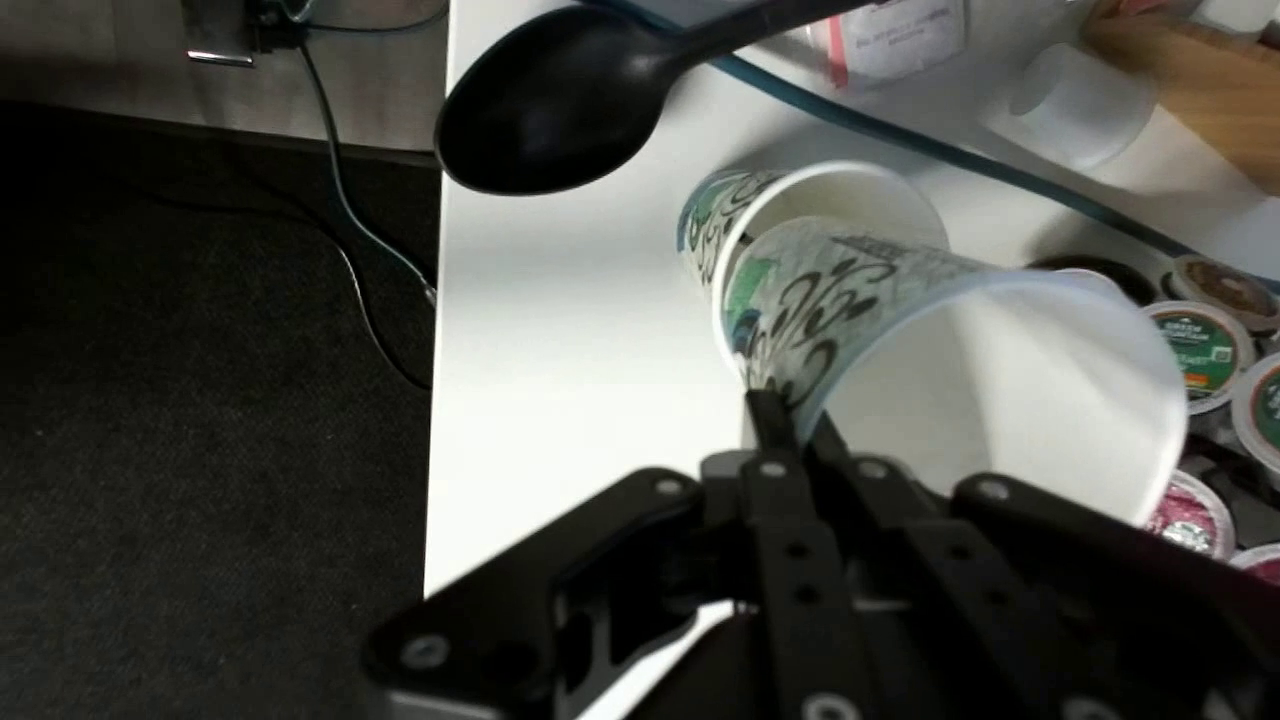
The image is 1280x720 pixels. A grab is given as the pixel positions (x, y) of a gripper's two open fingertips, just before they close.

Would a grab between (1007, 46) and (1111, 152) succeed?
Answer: Yes

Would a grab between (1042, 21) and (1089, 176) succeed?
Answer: Yes

